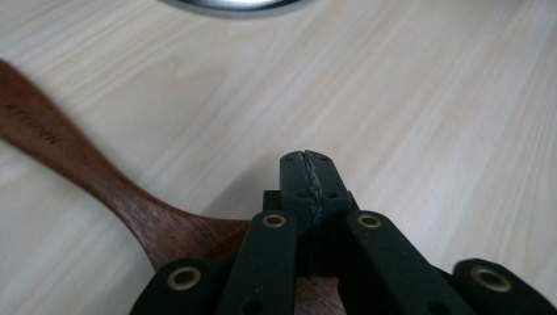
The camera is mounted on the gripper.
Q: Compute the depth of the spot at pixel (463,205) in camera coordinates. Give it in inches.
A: It's roughly 5.2 inches from the lens.
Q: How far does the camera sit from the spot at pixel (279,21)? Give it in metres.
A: It's 0.156 metres away.
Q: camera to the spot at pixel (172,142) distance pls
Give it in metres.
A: Approximately 0.123 metres.
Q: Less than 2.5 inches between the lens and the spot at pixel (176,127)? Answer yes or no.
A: No.
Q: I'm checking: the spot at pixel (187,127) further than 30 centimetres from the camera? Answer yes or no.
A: No.
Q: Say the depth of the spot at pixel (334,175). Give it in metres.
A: 0.089 metres.
